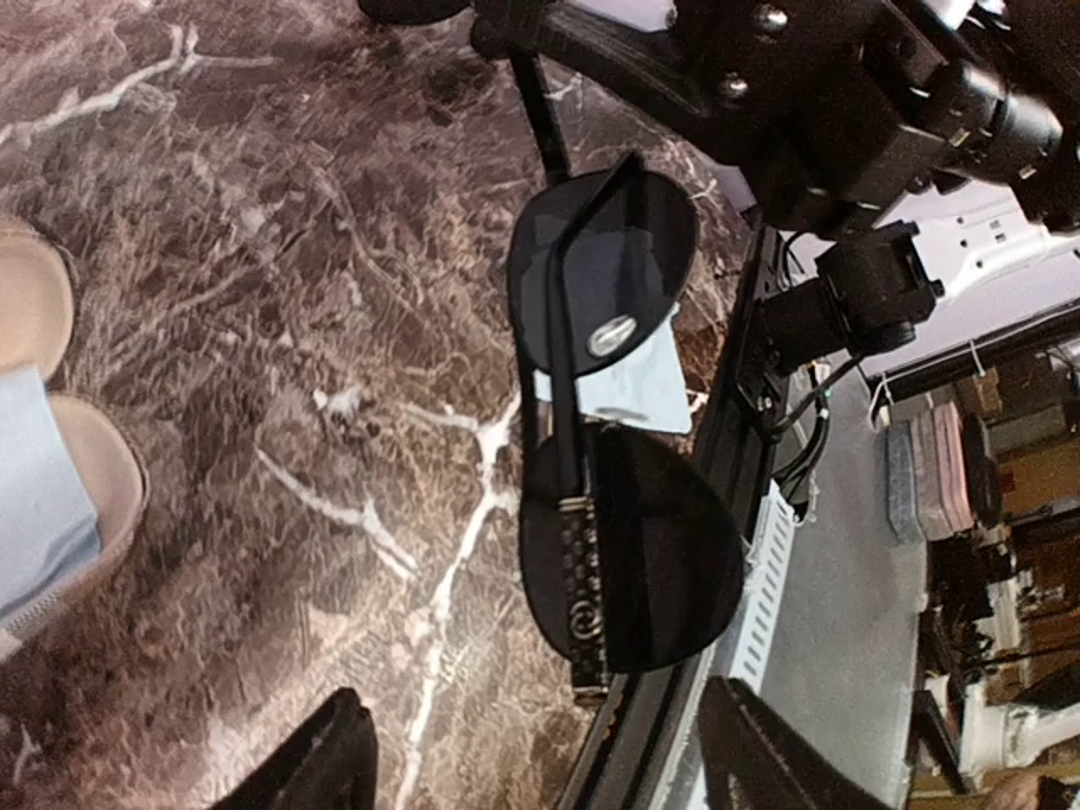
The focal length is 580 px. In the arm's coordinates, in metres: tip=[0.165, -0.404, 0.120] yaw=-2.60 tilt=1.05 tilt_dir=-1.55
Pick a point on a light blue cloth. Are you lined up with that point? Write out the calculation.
Light blue cloth: pixel (51, 540)
Where the gripper would land if it went straight down: (328, 682)
Error right in the picture ≈ -0.091 m
Error up in the picture ≈ 0.028 m
Picture right, in the arm's axes = (cos(yaw), sin(yaw)) = (cos(-2.60), sin(-2.60)) = (-0.857, -0.516)
Picture up, in the arm's axes = (-sin(yaw), cos(yaw)) = (0.516, -0.857)
Move = error right × picture right + error up × picture up = -0.091 × (-0.857, -0.516) + 0.028 × (0.516, -0.857) = (0.092, 0.023) m
New position = tip + move = (0.165, -0.404) + (0.092, 0.023) = (0.257, -0.381) m
Length of the move = √(0.092² + 0.023²) = 0.095 m
Lined up (within 0.02 m)? 0.095 ≥ 0.02, so no
